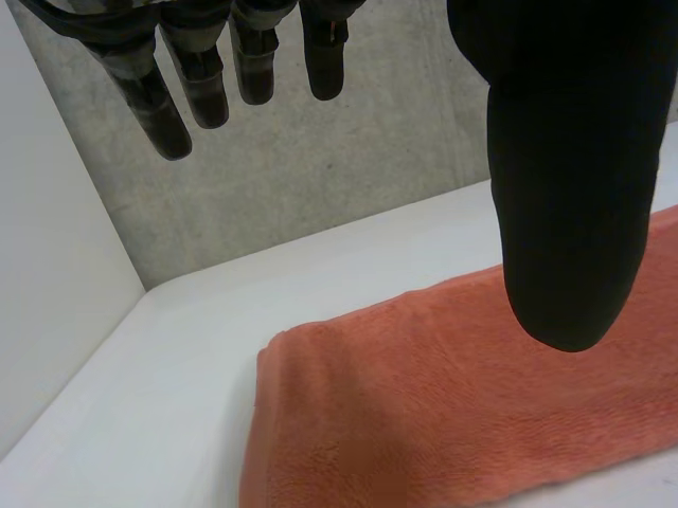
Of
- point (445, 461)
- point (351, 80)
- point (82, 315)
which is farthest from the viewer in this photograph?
point (351, 80)

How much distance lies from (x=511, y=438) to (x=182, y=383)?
278 mm

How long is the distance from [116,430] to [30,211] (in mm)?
299

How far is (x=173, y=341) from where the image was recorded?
461 mm

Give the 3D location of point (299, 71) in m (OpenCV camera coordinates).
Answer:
(-0.062, -0.282, 0.627)

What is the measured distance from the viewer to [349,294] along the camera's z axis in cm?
44.2

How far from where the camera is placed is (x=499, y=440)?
211mm

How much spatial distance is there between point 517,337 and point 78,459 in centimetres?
33.2

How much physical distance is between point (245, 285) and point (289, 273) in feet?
0.21

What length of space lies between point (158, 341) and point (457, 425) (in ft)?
1.21

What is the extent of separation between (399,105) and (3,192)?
0.53 metres

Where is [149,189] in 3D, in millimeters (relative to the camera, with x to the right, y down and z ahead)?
(-301, -107, 657)

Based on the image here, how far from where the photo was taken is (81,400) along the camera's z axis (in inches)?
15.67

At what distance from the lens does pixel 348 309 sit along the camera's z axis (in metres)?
0.41

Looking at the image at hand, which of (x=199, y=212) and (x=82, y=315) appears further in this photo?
(x=199, y=212)

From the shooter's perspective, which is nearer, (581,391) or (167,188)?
(581,391)

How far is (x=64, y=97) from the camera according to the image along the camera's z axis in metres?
0.60

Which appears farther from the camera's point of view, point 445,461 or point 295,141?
point 295,141

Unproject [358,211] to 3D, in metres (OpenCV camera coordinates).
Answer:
(0.031, -0.078, 0.703)

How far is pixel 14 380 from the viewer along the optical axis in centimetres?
38.5

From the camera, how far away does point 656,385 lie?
0.703 ft

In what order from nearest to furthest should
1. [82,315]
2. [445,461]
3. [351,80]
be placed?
1. [445,461]
2. [82,315]
3. [351,80]

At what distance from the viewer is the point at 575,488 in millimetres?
182
